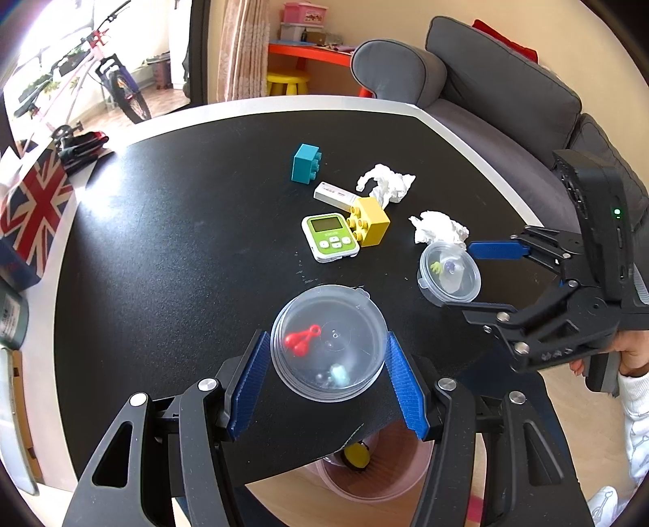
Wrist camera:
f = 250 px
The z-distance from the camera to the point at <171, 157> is 25.1 cm.
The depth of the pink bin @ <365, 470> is 42.5 cm.
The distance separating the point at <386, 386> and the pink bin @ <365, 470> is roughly 44.8 cm.
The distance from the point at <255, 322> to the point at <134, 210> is 18.6 cm.
